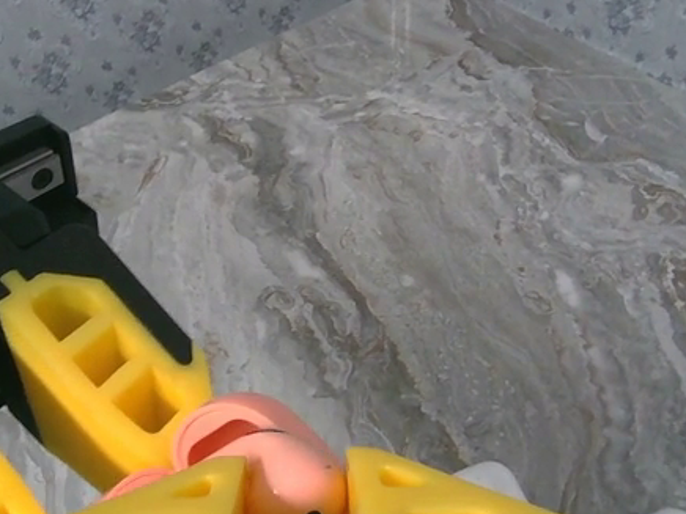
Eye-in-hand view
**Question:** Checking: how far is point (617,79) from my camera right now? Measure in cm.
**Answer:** The camera sees point (617,79) at a depth of 61.1 centimetres.

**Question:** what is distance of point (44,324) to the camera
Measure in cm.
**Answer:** In this image, the depth of point (44,324) is roughly 11.6 centimetres.

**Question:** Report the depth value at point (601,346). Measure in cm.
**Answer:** Point (601,346) is at a depth of 43.0 centimetres.

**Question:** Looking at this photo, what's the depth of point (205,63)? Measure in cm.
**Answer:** The distance between the lens and point (205,63) is 74.7 centimetres.

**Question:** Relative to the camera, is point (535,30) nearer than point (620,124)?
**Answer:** no

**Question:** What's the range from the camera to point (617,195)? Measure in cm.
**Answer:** Along the camera's viewing axis, point (617,195) is 51.6 centimetres out.

